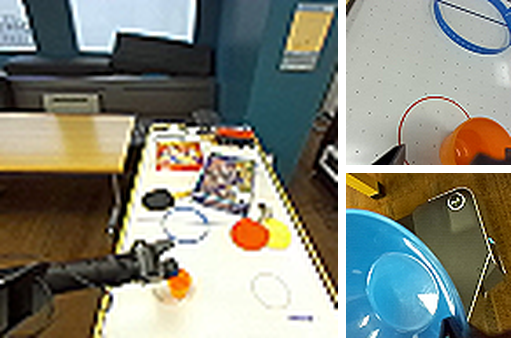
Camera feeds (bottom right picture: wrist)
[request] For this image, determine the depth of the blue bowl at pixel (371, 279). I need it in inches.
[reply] 7.7
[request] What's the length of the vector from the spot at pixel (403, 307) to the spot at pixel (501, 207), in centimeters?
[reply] 68.1
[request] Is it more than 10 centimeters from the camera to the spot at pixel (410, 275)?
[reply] Yes
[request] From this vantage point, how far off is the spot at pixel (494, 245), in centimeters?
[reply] 48.6
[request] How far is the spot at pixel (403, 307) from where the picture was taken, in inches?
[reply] 7.3
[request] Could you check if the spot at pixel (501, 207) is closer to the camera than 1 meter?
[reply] Yes
